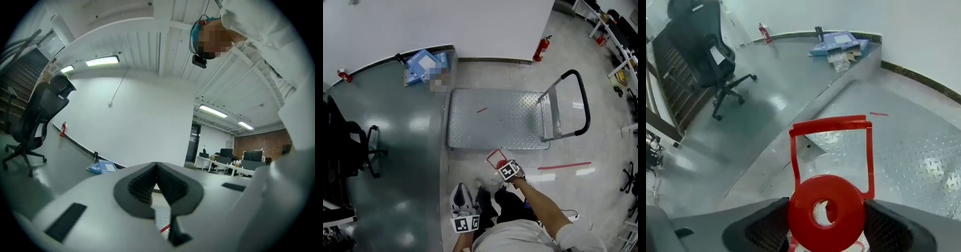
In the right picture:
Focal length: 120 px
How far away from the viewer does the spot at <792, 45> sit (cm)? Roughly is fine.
about 171cm
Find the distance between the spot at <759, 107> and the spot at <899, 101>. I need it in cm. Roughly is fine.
about 107cm
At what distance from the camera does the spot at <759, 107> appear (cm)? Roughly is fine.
about 103cm
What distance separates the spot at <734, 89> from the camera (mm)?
about 1551mm
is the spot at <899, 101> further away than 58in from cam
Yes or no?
no
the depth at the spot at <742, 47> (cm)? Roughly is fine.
about 396cm
